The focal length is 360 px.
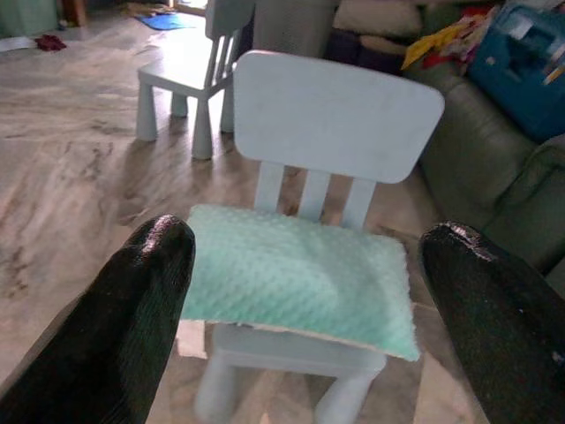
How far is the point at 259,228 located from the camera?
2.121 feet

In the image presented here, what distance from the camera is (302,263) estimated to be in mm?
606

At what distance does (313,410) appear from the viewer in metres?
0.815

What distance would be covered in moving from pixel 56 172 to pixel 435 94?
1.175m

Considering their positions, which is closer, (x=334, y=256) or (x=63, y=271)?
(x=334, y=256)

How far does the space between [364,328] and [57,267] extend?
32.21 inches

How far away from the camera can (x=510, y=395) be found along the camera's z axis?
6.8 cm

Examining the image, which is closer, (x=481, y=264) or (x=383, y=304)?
(x=481, y=264)

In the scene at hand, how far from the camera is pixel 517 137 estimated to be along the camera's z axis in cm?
100.5

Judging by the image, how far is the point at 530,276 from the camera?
0.236ft

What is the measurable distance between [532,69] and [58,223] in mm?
1437

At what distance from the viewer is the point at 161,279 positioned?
0.077 m

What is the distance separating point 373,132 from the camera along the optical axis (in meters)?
0.638

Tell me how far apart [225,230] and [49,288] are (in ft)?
1.898

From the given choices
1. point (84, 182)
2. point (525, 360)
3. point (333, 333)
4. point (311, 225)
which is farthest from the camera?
point (84, 182)

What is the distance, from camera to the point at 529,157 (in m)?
0.923

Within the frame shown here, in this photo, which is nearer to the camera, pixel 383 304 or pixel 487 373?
pixel 487 373

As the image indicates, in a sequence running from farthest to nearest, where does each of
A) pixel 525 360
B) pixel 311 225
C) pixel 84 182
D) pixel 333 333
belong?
1. pixel 84 182
2. pixel 311 225
3. pixel 333 333
4. pixel 525 360

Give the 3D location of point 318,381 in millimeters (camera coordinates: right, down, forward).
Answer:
(71, 401, 859)

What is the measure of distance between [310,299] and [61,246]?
78.1 cm

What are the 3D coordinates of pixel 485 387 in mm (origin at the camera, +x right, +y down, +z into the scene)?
(41, 36, 75)

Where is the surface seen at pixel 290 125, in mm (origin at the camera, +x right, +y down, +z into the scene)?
(5, -151, 629)

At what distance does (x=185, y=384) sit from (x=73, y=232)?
55.3 cm
